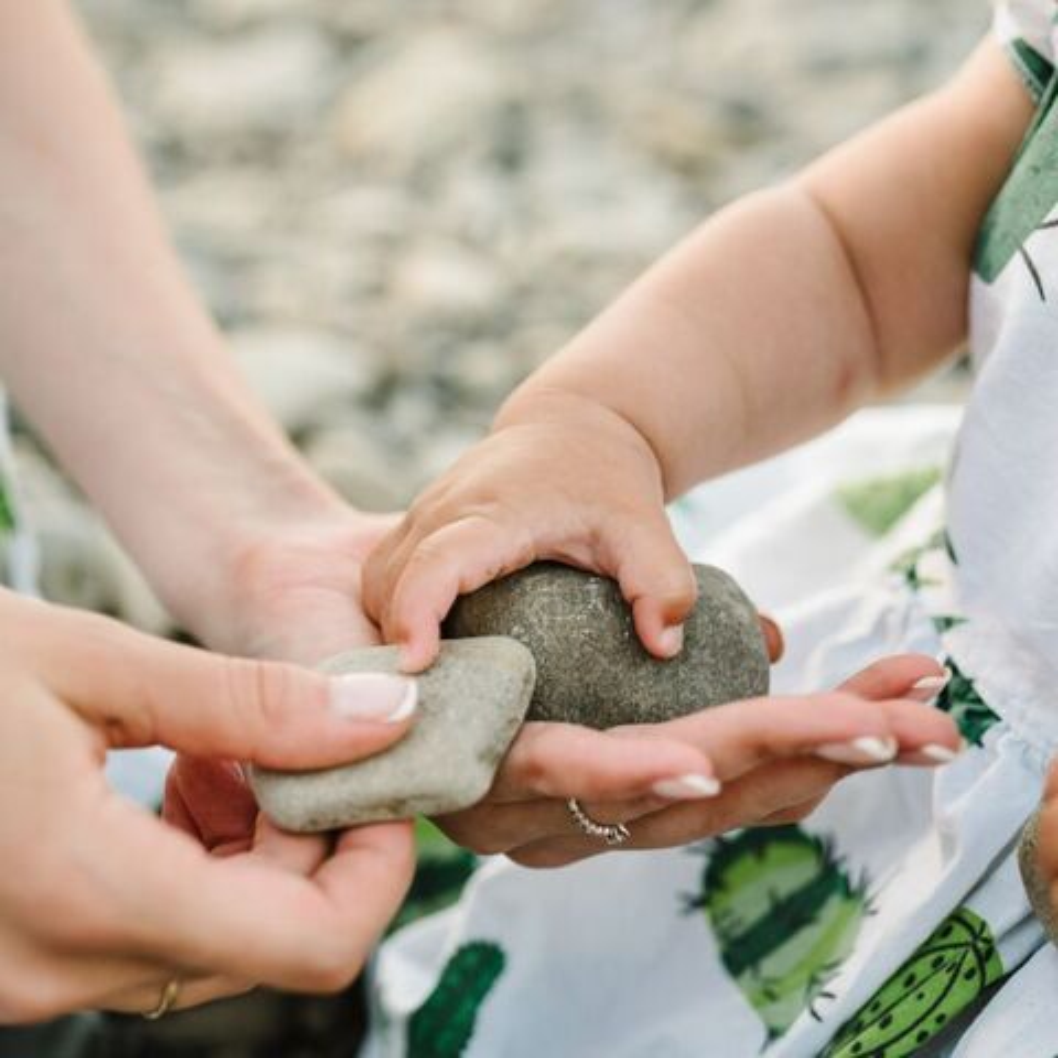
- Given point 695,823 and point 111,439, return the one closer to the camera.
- point 695,823
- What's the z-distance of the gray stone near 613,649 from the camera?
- 61.6 centimetres
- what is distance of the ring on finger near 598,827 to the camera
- 60.8 centimetres
